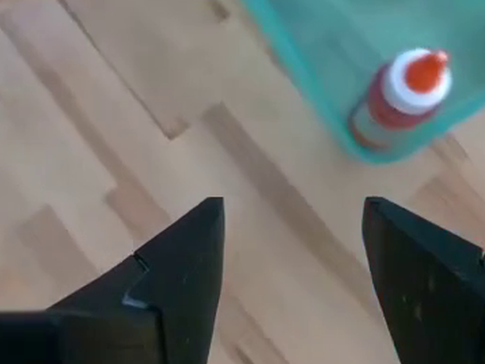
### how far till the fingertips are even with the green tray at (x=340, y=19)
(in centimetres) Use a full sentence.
The remaining forward travel before the fingers are even with the green tray is 22.0 centimeters.

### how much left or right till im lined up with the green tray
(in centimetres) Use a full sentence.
Measured sideways from the fingers, the position of the green tray is 4.4 centimeters right.

